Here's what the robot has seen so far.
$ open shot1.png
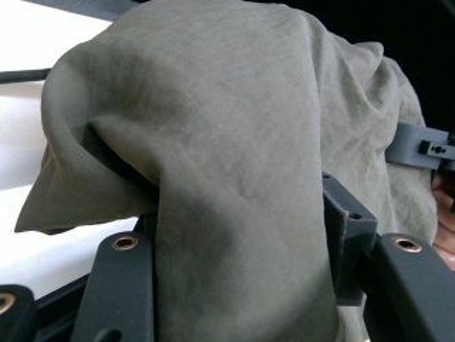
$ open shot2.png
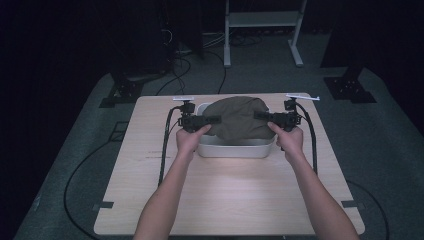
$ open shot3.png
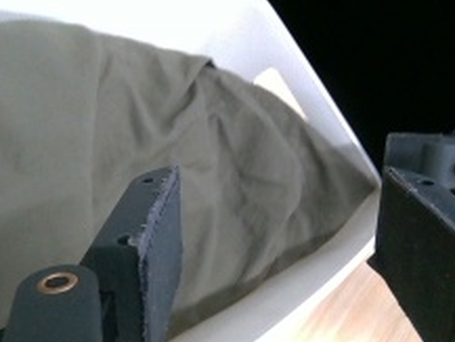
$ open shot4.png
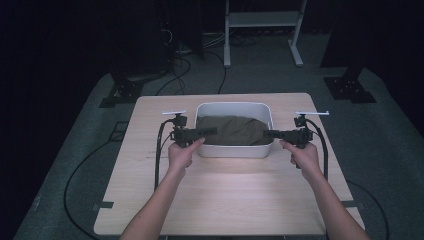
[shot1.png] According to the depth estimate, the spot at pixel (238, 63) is 8.0 cm from the camera.
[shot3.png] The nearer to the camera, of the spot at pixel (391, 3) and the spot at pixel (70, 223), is the spot at pixel (70, 223).
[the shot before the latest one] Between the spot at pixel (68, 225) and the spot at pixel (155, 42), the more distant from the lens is the spot at pixel (155, 42).
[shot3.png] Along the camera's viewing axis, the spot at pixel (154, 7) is 29.8 cm out.
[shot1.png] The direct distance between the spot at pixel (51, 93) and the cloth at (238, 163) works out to 5.1 cm.
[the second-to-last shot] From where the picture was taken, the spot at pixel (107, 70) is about 22.2 cm away.
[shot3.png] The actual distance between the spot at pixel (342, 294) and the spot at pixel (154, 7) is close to 26.3 cm.
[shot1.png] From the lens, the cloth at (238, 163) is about 7.2 cm away.
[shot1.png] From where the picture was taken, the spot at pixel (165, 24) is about 8.4 cm away.
